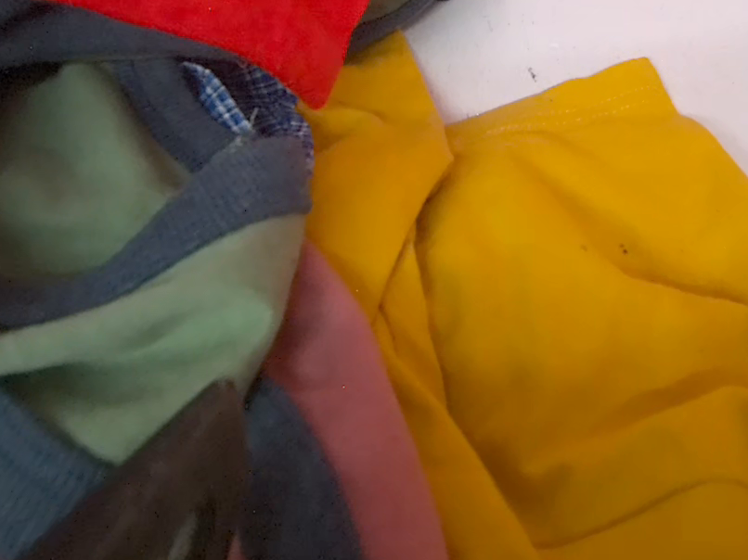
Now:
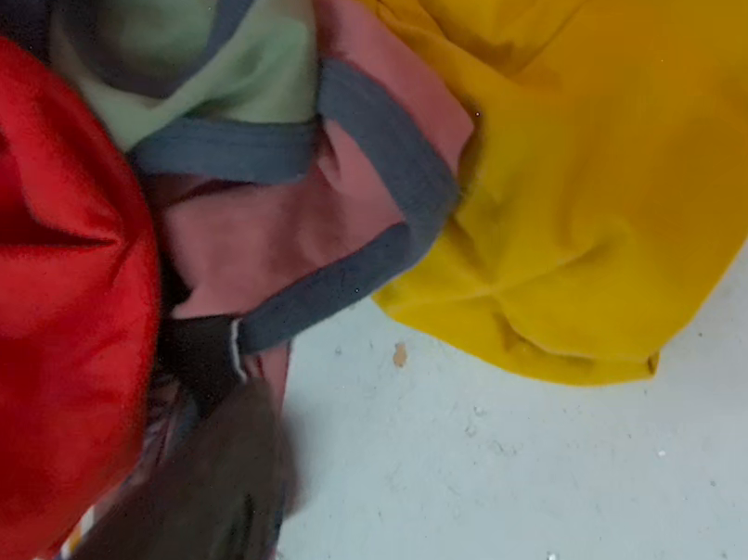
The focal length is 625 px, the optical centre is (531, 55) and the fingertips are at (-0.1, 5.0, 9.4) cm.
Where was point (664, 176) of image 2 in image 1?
out of view
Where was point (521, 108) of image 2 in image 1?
out of view
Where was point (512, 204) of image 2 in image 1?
out of view
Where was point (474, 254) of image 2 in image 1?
out of view
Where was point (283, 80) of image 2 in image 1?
[187, 390]
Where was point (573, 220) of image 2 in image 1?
out of view
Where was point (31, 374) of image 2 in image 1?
out of view
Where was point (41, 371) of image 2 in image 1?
out of view
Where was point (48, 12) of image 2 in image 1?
out of view
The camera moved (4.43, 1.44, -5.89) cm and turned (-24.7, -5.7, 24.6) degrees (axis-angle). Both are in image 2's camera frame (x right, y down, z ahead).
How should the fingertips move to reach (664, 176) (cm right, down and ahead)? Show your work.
Same point in image 1: out of view, so can't triangulate
Depth by eye ≈ 17.7 cm
Right of the camera ≈ 3.8 cm
Down from the camera ≈ 3.2 cm
From the fingertips = (right, down, depth) − fingertips = (3.8, 3.2, 17.7) − (-0.1, 5.0, 9.4) = (3.9, -1.8, 8.3) cm
If I closed now, would that point be between the fingertips? no
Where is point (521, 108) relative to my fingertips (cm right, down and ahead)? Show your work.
Same point in image 1: out of view, so can't triangulate
Depth by eye ≈ 18.0 cm
Right of the camera = (x − centre x) × depth ÷ focal length = (521 − 531) × 18.0 ÷ 625 = -0.3 cm
Down from the camera = (y − centre y) × depth ÷ focal length = (108 − 55) × 18.0 ÷ 625 = 1.5 cm
From the fingertips = (right, down, depth) − fingertips = (-0.3, 1.5, 18.0) − (-0.1, 5.0, 9.4) = (-0.2, -3.5, 8.6) cm
If I closed now, would that point be between the fingertips? no
